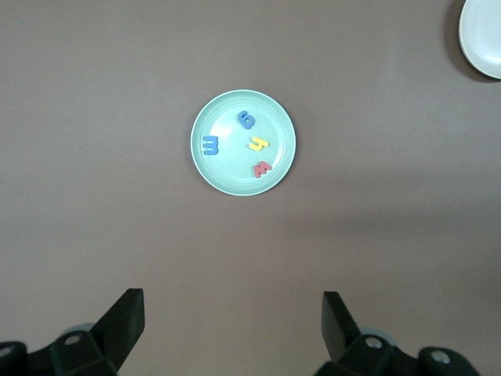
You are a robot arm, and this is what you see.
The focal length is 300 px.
> Camera distance of the plate at [243, 132]?
The plate at [243, 132] sits about 23.2 inches away.
> I'm about to grab the plate at [243, 132]. How wide is it?
That'd be about 7.9 inches.
